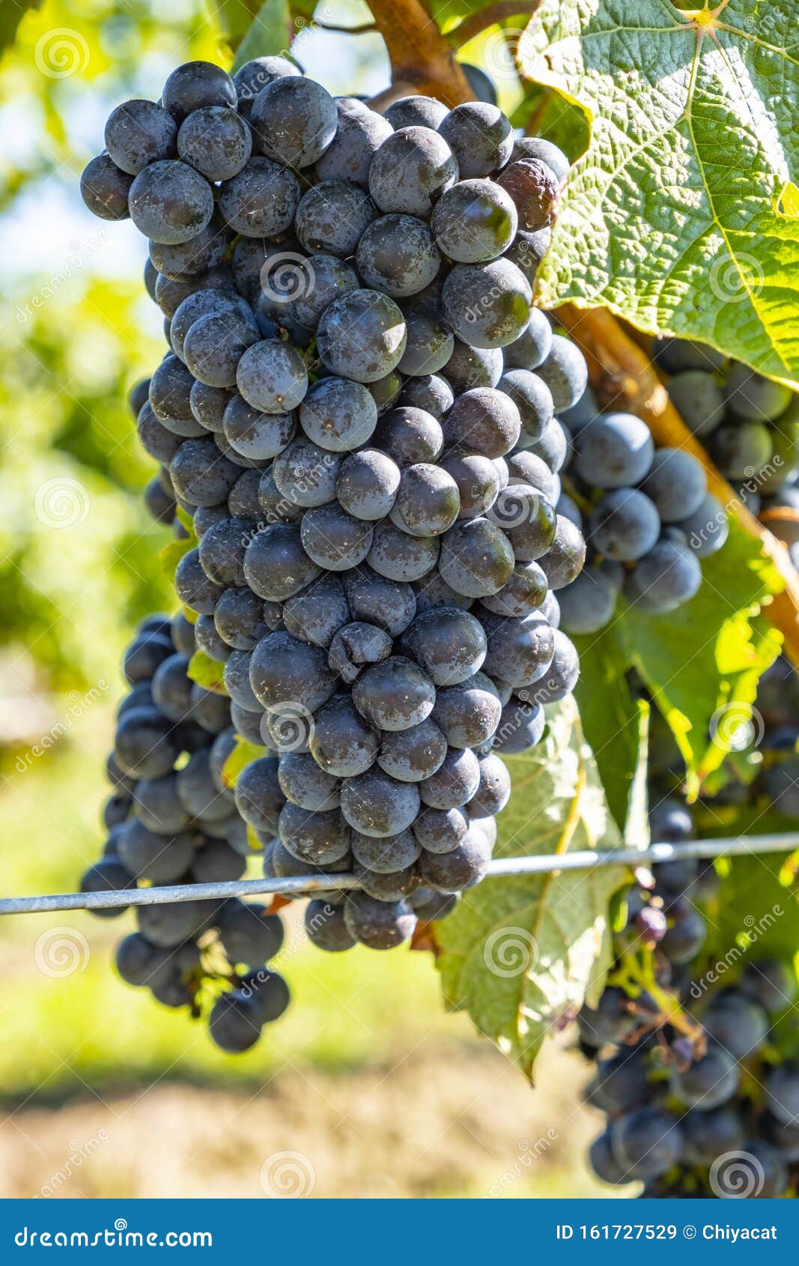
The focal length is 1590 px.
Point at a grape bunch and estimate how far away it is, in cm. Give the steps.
Pixel: (355, 462)
Endpoints: (291, 64), (412, 930)
Apparent size = √((412 - 291)² + (930 - 64)²) = 874 px
Physical size ≈ 16.9 cm
Depth = focal length · physical size / apparent size = 1590 · 16.9 / 874 = 30.7 cm
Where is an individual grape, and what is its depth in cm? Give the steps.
Pixel: (294, 120)
Endpoints: (282, 77), (307, 166)
Apparent size = √((307 - 282)² + (166 - 77)²) = 92 px
Physical size ≈ 1.7 cm
Depth = focal length · physical size / apparent size = 1590 · 1.7 / 92 = 29.4 cm
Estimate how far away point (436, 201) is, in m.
0.303
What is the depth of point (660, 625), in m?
0.401
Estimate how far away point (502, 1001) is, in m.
0.377
